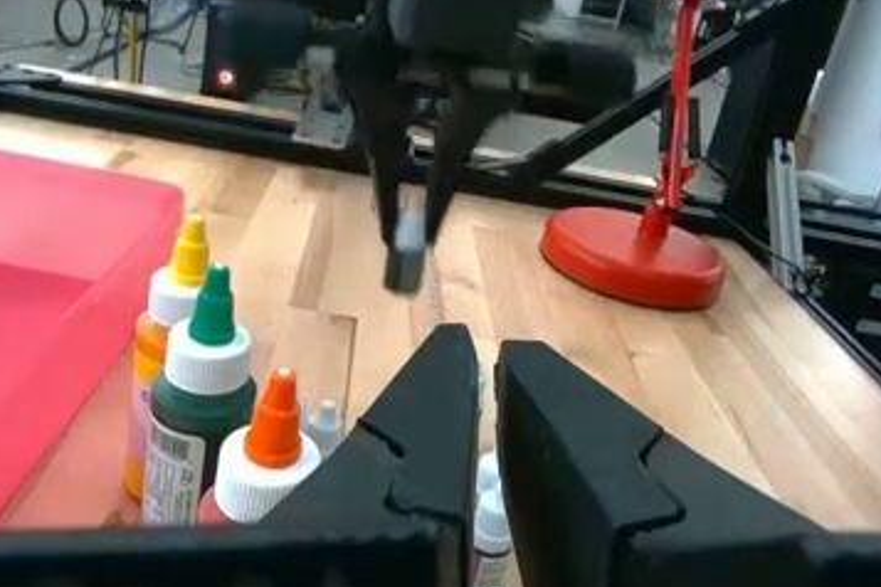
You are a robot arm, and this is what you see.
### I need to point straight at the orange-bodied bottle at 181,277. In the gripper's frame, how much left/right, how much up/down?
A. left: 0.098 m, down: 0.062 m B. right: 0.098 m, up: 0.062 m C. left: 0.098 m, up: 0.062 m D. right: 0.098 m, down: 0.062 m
A

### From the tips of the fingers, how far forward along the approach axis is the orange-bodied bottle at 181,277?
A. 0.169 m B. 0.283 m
A

